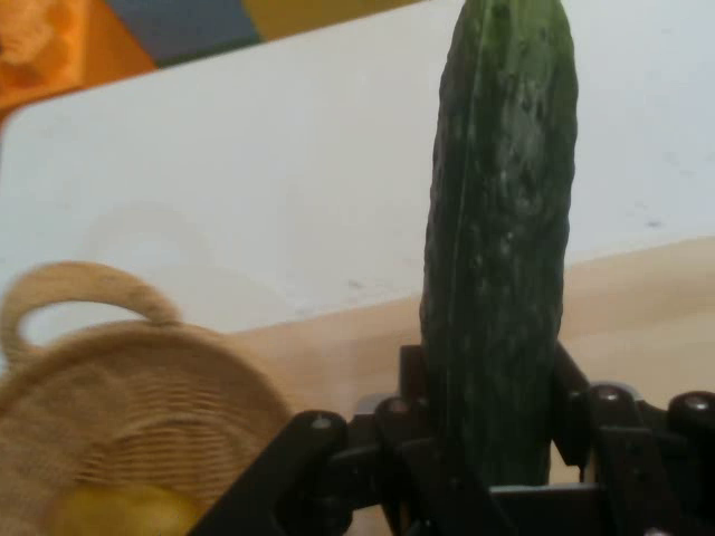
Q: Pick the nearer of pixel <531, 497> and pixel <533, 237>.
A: pixel <531, 497>
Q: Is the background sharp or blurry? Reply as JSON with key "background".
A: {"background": "blurry"}
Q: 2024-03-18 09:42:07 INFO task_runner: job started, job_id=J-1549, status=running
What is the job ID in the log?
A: The job ID is J-1549.
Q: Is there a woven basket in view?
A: Yes, there is a woven basket at the lower left.
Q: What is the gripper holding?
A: The gripper is holding a dark green cucumber.
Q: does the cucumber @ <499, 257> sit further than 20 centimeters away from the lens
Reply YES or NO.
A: NO
